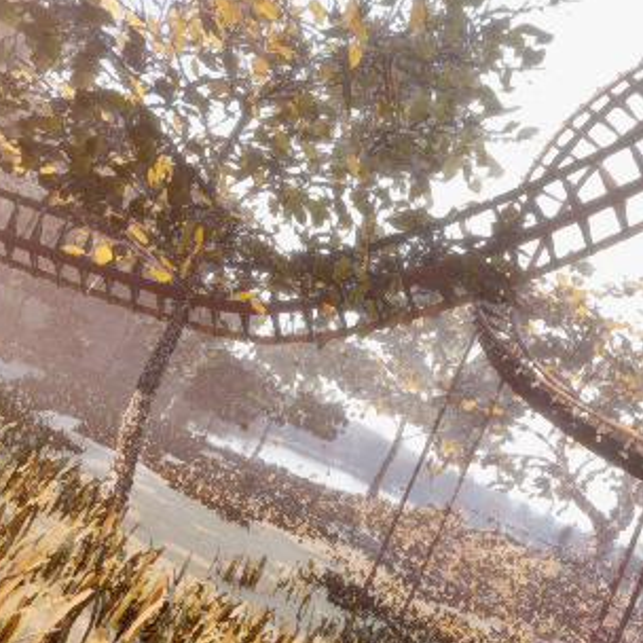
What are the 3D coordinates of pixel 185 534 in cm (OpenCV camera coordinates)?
(-521, 805, 2432)

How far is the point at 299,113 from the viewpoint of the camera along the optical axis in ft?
51.7

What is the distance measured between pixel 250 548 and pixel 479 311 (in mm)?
13182

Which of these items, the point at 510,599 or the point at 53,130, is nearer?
the point at 53,130

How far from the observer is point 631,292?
166 ft

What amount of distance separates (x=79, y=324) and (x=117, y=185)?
6445 cm

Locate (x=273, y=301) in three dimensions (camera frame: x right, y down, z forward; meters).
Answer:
(-1.41, -0.47, 18.50)

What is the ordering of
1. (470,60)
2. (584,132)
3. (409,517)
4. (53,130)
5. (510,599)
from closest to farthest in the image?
1. (53,130)
2. (470,60)
3. (584,132)
4. (510,599)
5. (409,517)

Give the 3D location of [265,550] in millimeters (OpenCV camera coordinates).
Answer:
(-2527, 9976, 28239)

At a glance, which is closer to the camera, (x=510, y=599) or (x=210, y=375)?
(x=510, y=599)

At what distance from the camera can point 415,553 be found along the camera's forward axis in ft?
195

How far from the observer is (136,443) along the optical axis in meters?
19.1

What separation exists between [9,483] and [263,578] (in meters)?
12.3

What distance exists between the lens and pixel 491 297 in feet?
57.6

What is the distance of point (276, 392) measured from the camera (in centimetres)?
7868

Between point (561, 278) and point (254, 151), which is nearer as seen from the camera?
point (254, 151)

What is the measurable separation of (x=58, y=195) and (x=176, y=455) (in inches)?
1297

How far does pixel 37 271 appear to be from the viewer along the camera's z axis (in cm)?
2133

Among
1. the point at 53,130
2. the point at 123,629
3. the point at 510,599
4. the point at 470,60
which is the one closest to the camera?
the point at 123,629

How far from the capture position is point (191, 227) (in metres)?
15.0

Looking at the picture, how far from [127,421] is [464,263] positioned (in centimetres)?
1020

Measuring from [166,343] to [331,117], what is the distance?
794 centimetres

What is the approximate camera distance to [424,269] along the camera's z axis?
700 inches
